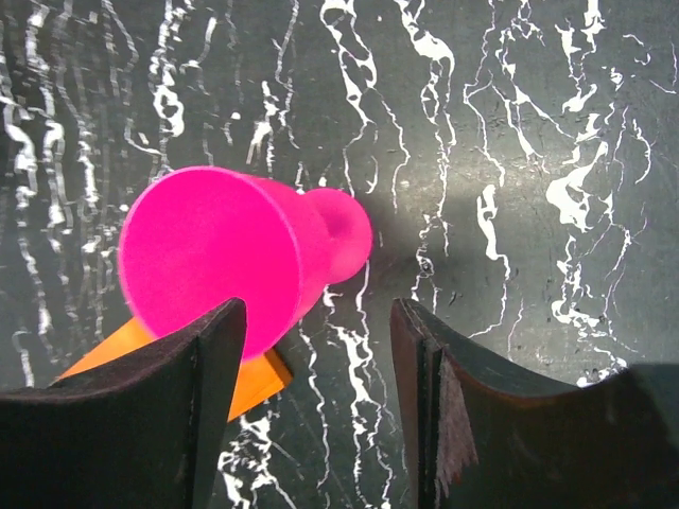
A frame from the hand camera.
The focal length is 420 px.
**I want to know how far the surface at x=233, y=459 is from the camera. Give it in cm. Just the number.**
37.4

**The surface at x=422, y=212 or the surface at x=73, y=35: which one is nearer the camera?**
surface at x=422, y=212

**the depth at the surface at x=133, y=489? Give it in cm. Just the number.**
6.7

**How far off is the surface at x=434, y=58 from the surface at x=189, y=139? Give it in cm. Just the number.**
20.4

**the surface at x=119, y=383 vs the surface at x=434, y=58, which is further away**
surface at x=434, y=58

